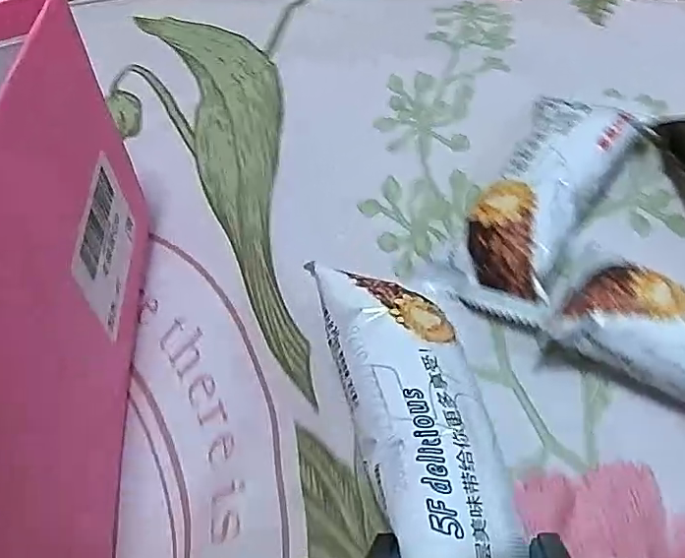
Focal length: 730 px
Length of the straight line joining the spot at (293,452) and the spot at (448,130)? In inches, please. The distance is about 5.9 inches.
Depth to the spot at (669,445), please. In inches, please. Roughly 8.0 inches from the viewpoint.
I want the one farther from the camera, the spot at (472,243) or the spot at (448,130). It would be the spot at (448,130).
